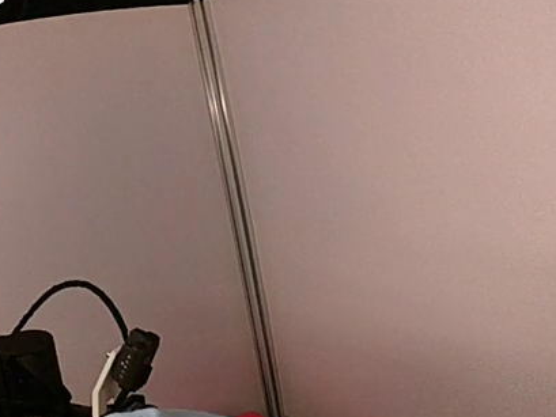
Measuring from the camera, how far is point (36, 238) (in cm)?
68.0

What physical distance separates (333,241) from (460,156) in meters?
0.27

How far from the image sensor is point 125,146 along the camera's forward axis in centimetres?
76.9

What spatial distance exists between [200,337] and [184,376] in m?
0.09

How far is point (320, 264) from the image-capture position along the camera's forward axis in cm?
75.9

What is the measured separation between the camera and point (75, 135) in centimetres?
71.3

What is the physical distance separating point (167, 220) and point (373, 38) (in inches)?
18.95

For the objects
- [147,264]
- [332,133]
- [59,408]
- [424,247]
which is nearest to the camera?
[59,408]

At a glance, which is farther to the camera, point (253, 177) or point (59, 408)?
point (253, 177)

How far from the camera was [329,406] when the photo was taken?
823 mm

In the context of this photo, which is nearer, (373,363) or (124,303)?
(373,363)

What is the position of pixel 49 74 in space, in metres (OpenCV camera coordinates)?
(-0.373, -0.227, 0.680)

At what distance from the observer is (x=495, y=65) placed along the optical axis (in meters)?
0.44

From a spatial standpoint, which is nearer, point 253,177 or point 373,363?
point 373,363

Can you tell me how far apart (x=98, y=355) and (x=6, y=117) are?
0.44 meters

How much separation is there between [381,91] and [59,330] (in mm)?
632

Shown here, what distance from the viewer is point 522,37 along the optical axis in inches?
15.95

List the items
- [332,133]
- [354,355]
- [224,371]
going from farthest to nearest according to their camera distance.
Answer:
1. [224,371]
2. [354,355]
3. [332,133]

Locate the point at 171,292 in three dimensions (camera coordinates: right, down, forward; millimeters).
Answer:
(-196, 157, 836)

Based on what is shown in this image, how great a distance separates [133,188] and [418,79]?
1.663ft

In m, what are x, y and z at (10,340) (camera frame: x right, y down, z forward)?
(-0.256, 0.128, 0.381)

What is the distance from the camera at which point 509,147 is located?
0.45 m

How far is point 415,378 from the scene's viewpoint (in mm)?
632
